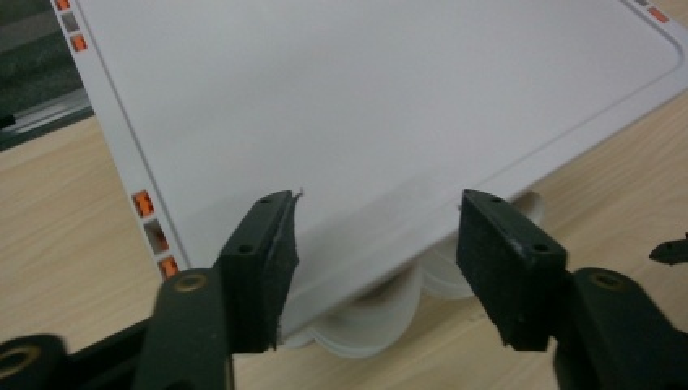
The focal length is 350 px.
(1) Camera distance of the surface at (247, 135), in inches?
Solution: about 5.5 inches
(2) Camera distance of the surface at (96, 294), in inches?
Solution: about 10.3 inches
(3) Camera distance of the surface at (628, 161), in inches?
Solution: about 13.1 inches
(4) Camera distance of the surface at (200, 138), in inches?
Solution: about 5.4 inches
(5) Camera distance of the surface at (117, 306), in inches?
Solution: about 10.3 inches
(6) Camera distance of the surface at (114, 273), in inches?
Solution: about 10.6 inches
